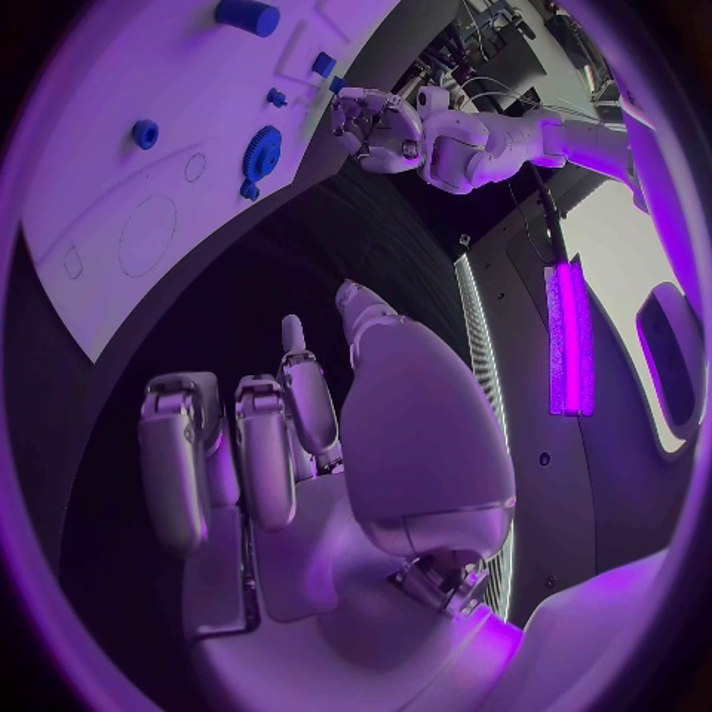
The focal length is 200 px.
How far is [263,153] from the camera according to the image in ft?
0.576

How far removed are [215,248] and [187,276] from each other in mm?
65

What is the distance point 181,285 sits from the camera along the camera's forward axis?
213 millimetres

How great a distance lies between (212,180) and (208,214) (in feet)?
0.126

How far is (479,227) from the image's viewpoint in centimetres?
227.7

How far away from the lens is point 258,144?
0.534 ft

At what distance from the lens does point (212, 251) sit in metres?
0.255

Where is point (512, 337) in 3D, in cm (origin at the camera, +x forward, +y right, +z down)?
(140.7, 140.7, -12.8)

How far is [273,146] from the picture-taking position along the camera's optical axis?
0.583 ft

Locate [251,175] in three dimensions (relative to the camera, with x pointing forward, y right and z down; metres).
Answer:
(0.188, -0.121, -0.175)

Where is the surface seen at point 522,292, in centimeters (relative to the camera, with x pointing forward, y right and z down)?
(145.6, 163.8, -48.0)

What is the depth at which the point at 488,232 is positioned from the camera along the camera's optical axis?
224.6cm

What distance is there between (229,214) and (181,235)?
85 millimetres

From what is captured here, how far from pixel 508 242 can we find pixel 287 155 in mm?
2721

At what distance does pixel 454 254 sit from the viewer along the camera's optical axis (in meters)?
2.515

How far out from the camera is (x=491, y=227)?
87.34 inches
